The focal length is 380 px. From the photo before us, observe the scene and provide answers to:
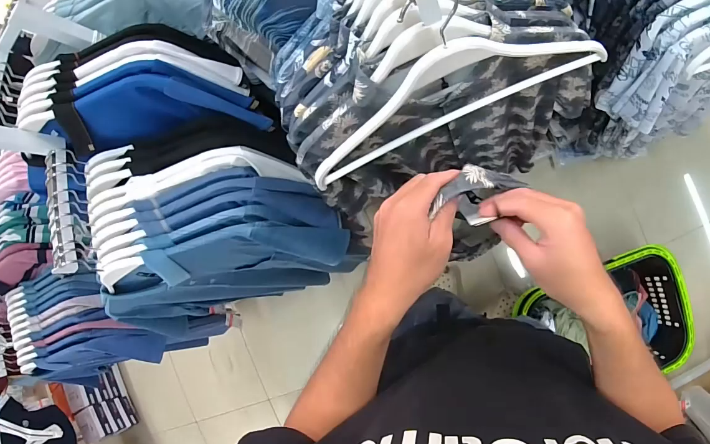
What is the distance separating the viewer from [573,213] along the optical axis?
0.934 feet

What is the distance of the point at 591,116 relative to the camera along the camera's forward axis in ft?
2.83

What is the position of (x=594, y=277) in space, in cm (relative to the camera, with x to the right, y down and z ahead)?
(20.2, 4.1, 27.6)

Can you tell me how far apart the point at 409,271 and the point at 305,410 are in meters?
0.18

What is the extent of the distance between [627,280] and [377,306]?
3.571ft

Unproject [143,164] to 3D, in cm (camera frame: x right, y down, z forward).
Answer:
(-34.7, -10.6, 55.3)

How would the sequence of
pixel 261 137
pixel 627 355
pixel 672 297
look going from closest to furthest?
pixel 627 355
pixel 261 137
pixel 672 297

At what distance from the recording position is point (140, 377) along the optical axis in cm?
211.1

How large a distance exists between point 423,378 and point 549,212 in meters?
0.20

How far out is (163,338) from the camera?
891 millimetres

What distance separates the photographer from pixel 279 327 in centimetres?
168.8

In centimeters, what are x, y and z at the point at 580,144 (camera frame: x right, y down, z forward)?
(80.6, -31.8, 120.7)

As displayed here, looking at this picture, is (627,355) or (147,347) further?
(147,347)

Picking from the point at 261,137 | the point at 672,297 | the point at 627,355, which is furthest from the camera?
the point at 672,297

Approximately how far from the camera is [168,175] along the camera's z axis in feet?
1.81

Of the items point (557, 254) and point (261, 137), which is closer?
point (557, 254)

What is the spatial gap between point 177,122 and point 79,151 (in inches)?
7.21

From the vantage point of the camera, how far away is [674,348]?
2.613ft

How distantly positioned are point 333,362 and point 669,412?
14.38 inches

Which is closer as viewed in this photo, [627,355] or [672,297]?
[627,355]

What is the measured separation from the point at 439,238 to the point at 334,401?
0.619 ft

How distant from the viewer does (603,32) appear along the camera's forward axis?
0.49m

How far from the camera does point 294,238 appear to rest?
2.046ft
